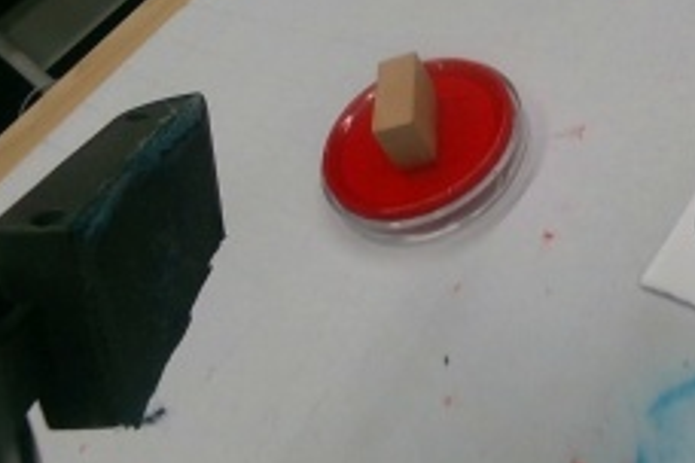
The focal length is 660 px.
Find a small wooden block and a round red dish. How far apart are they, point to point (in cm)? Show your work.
Small wooden block: at (406, 92), depth ≈ 22.5 cm
Round red dish: at (379, 193), depth ≈ 23.6 cm
Offset in the image plane ≈ 3.6 cm
Depth offset = 23.6 - 22.5 = 1.1 cm
Total distance = √(offset in the image plane² + depth offset²) = √(3.6² + 1.1²) = 3.8 cm
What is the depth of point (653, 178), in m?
0.21
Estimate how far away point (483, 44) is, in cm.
28.6
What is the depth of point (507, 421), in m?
0.18
